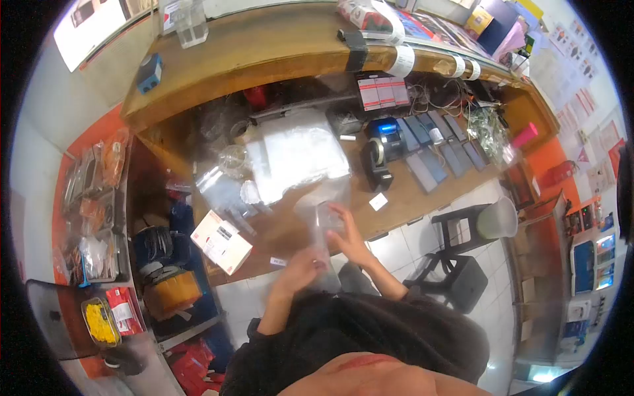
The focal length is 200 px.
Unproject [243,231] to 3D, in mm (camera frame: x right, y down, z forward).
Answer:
(-245, 119, 596)

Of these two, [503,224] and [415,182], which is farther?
[503,224]

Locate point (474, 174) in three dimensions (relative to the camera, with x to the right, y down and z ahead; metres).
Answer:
(0.733, -0.089, 0.779)

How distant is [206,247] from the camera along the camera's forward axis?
49.9 centimetres

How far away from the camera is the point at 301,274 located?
15.88 inches

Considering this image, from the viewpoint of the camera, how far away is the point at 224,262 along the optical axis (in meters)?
0.494

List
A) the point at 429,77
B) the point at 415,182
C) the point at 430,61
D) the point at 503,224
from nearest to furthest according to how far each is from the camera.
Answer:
the point at 430,61, the point at 415,182, the point at 429,77, the point at 503,224

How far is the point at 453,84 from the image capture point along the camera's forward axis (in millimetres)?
823

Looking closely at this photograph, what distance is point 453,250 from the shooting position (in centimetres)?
129.1

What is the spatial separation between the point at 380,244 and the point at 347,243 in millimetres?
1233

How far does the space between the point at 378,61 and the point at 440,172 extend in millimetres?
549

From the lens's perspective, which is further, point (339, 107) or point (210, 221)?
point (339, 107)

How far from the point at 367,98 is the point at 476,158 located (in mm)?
655

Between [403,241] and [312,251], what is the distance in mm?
1345

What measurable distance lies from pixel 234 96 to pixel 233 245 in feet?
1.748

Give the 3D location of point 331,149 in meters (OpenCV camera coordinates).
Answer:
(0.032, -0.147, 0.673)

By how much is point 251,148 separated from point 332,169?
0.943ft

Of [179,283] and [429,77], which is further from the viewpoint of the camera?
[179,283]

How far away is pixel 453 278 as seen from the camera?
36.05 inches

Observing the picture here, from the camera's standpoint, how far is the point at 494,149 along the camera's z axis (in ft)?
2.770

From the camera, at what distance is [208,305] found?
1067 millimetres

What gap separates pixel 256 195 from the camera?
632 millimetres

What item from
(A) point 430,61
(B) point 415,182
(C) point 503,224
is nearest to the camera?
(A) point 430,61
